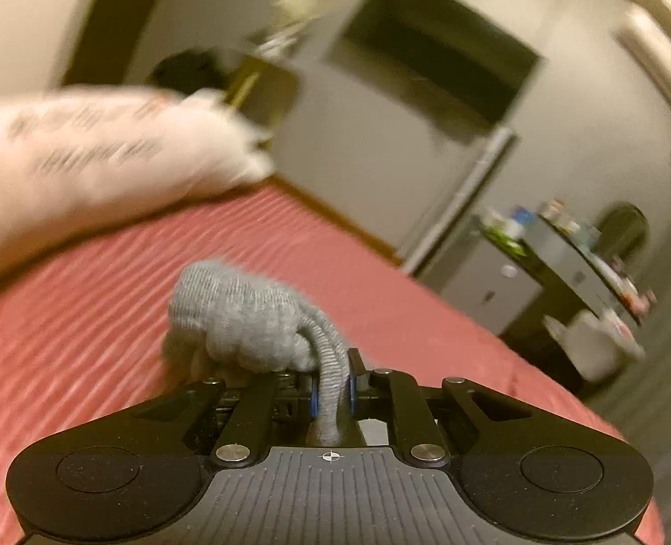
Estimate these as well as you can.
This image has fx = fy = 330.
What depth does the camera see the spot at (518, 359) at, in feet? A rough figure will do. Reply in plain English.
Depth: 2 ft.
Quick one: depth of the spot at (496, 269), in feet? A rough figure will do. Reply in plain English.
I'd estimate 5 ft.
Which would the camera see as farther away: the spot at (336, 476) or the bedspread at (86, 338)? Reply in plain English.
The bedspread at (86, 338) is further.
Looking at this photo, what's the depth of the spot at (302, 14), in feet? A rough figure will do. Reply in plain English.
Maybe 4 ft.
